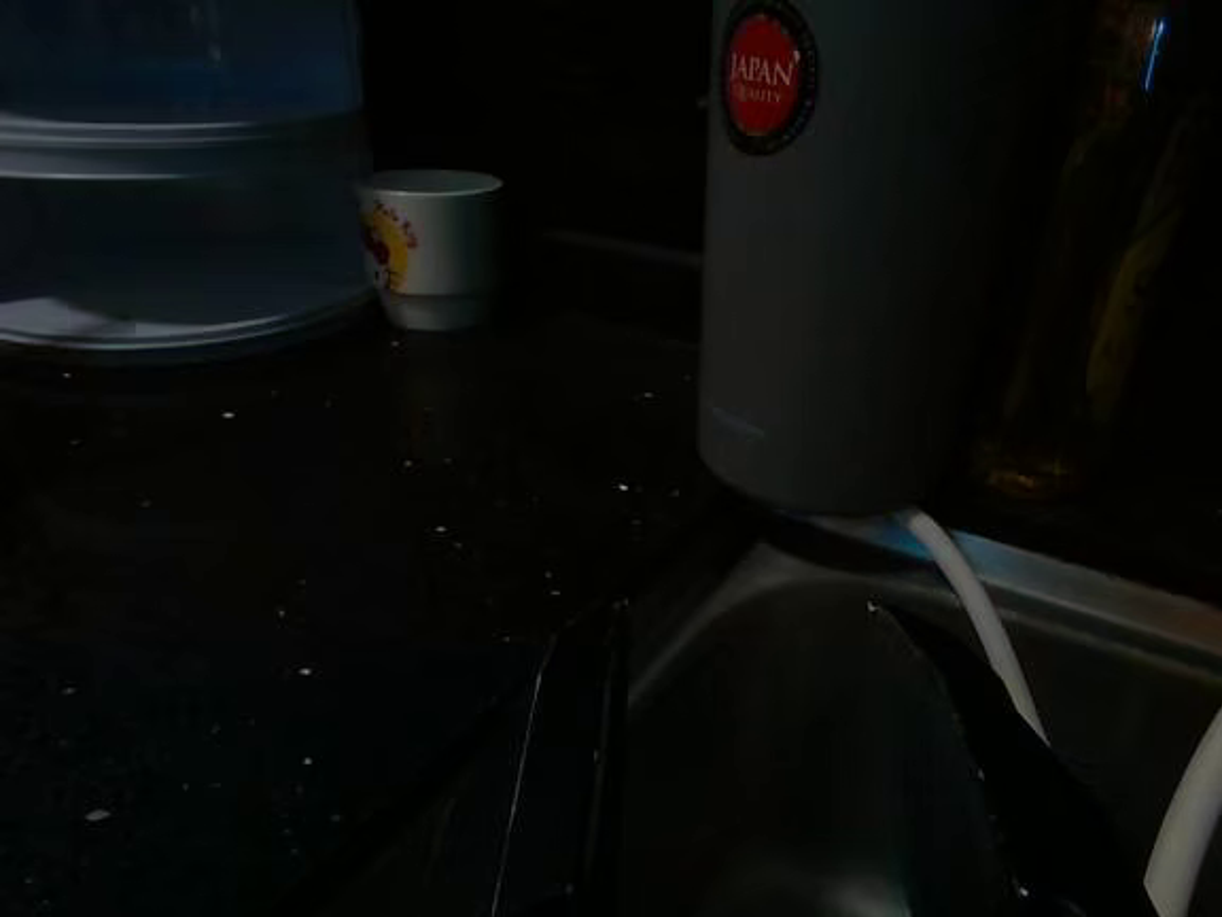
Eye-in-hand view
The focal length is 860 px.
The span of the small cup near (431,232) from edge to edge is 7.4 cm.
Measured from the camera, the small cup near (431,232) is 47.6 cm away.
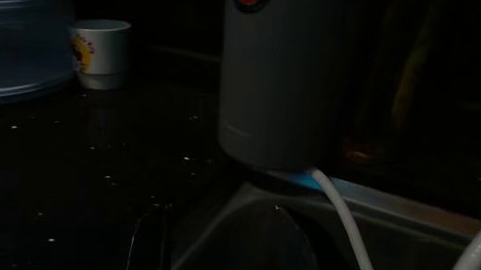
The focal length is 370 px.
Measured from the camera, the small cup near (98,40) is 47.1 cm away.
